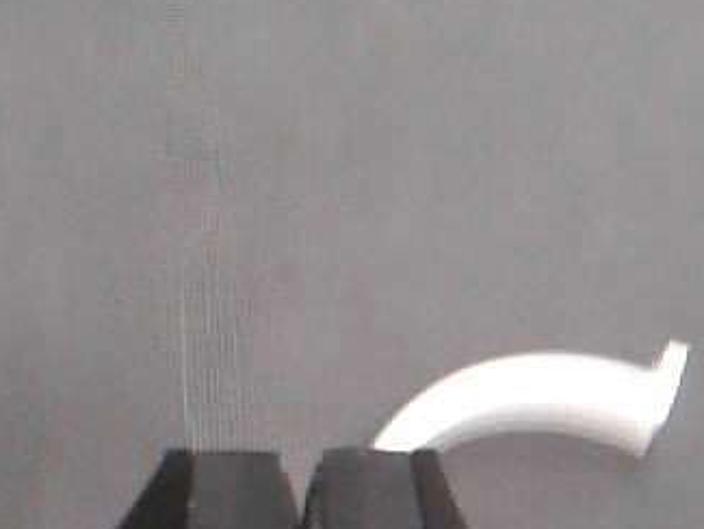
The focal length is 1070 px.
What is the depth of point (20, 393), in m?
0.377
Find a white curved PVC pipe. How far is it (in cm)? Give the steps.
Location: (601, 400)
Endpoints: (391, 422), (673, 397)
Size in pixels = sqrt((673 - 391)^2 + (422 - 397)^2) = 283 px
Physical size ≈ 10.5 cm
Distance from the camera = focal length * physical size / size in pixels = 1070 * 10.5 / 283 = 39.7 cm
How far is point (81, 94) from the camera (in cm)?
45.4
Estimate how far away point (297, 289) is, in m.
0.408
